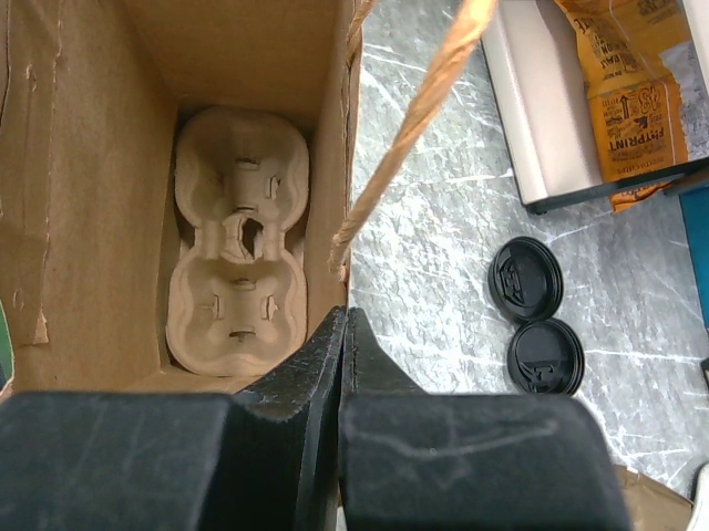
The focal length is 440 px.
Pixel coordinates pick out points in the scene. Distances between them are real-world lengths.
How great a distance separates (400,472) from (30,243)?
0.199 m

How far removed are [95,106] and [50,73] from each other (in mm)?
36

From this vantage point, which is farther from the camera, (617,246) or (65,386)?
(617,246)

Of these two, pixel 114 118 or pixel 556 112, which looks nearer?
pixel 114 118

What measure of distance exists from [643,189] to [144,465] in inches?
22.24

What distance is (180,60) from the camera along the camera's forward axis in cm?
27.0

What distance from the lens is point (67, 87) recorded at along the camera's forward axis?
0.621ft

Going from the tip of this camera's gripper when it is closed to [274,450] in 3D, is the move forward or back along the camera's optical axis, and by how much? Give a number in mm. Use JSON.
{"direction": "back", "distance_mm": 102}

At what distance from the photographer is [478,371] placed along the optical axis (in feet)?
1.488

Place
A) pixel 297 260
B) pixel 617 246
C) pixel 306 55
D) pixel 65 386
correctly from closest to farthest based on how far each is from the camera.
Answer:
pixel 65 386 < pixel 306 55 < pixel 297 260 < pixel 617 246

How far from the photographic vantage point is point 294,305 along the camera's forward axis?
0.341 metres

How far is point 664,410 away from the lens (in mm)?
524

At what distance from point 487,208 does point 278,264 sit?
25.4 cm

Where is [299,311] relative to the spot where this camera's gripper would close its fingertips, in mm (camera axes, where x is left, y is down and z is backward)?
(44, 19, -193)

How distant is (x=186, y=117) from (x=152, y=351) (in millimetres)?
174

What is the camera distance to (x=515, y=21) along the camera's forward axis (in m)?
0.483

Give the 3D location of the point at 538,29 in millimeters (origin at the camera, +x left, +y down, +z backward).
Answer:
(-201, -268, -492)

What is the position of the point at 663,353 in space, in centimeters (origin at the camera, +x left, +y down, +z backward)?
(-37.1, 11.2, -53.3)

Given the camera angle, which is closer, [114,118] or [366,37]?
[114,118]

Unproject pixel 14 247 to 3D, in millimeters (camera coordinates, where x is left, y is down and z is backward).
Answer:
(134, -6, -165)

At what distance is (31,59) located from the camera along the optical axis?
6.59 inches

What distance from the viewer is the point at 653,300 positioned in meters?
0.536

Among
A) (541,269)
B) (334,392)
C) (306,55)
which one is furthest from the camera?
(541,269)

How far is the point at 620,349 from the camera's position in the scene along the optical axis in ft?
1.684

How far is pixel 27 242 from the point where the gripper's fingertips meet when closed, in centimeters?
13.3

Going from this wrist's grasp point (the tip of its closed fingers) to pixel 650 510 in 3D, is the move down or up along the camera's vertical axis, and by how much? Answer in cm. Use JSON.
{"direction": "down", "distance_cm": 25.4}

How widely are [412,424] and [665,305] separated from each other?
636 millimetres
